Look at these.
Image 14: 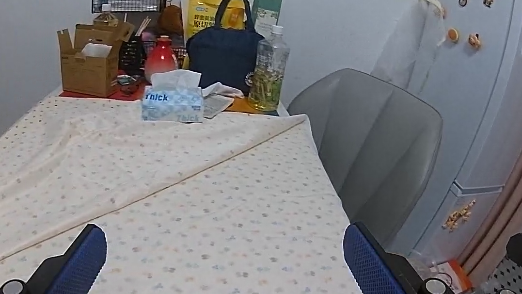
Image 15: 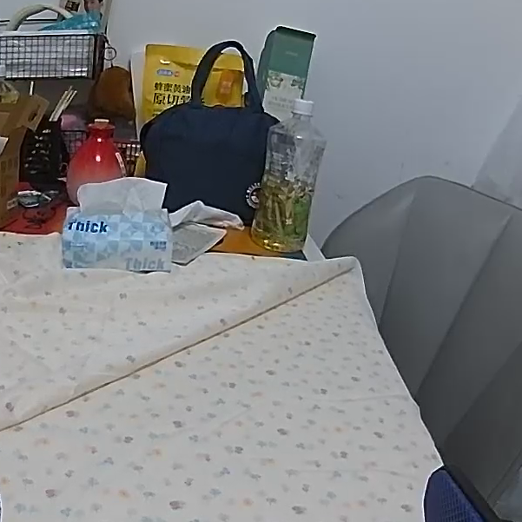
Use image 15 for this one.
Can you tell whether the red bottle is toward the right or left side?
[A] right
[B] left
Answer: B
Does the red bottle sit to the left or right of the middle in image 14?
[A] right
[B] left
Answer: B
